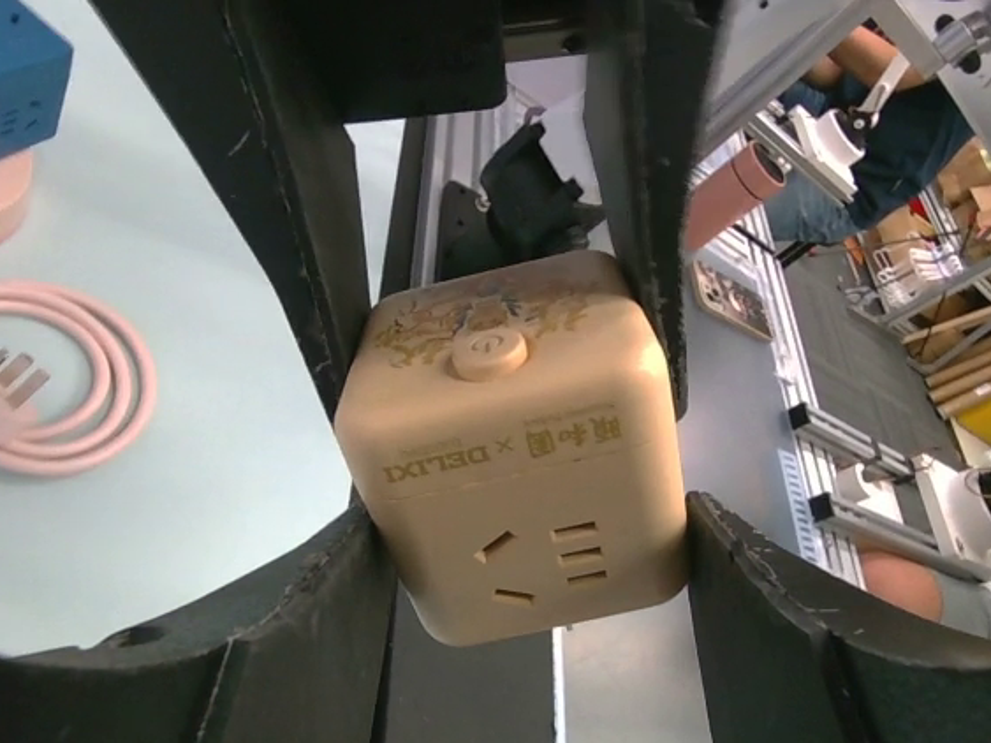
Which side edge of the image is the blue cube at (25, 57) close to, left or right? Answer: left
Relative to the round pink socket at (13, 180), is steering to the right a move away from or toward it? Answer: away from
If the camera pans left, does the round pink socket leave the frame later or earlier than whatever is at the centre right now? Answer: later
